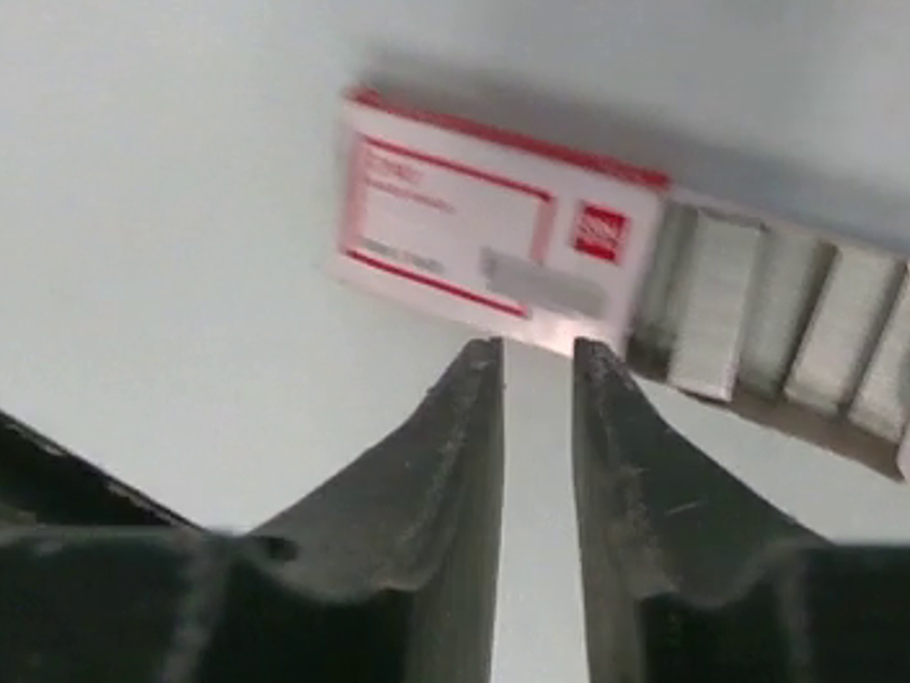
How far ahead of the fingertips is the staple packet at (x=663, y=278), measured along the gripper's pointing direction? Roughly is fine.
35 millimetres

How far sideways must you move the gripper to be aligned with the staple packet at (x=663, y=278)? Roughly is fine.
right: 24 millimetres

